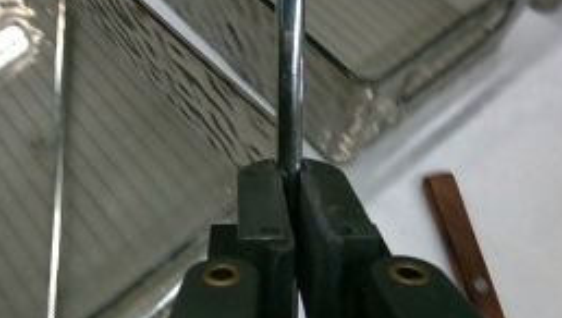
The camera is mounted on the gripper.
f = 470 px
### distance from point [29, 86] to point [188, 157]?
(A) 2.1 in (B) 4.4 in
B

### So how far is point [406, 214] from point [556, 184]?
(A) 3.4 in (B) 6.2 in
A

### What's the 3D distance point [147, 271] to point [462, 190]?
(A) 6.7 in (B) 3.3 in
A

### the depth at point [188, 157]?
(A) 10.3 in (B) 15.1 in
A

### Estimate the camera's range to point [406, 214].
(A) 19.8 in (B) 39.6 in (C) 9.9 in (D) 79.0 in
C

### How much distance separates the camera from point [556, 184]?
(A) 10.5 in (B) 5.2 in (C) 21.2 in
A

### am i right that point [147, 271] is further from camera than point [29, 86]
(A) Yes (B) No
B

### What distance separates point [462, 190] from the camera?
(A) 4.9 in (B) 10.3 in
B

